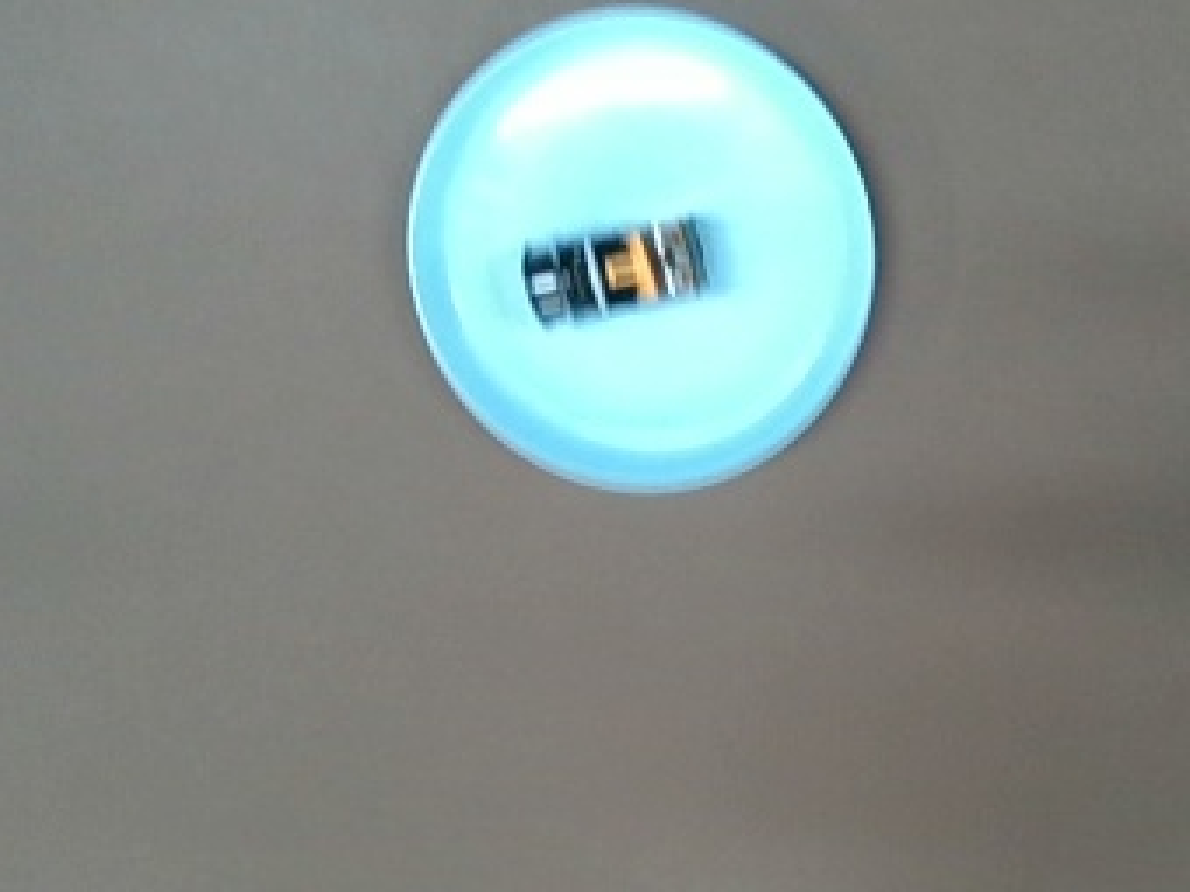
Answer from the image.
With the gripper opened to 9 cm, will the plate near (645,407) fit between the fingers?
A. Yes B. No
B
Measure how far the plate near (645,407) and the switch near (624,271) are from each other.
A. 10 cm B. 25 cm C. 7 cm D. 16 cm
C
